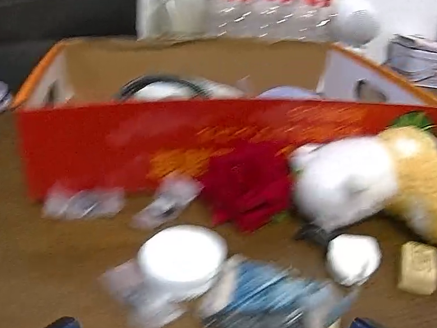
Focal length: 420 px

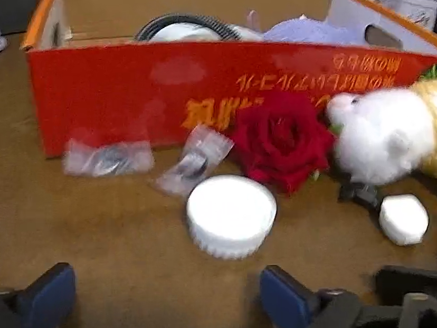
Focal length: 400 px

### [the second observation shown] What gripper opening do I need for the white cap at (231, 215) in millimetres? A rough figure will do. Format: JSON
{"estimate_mm": 41}

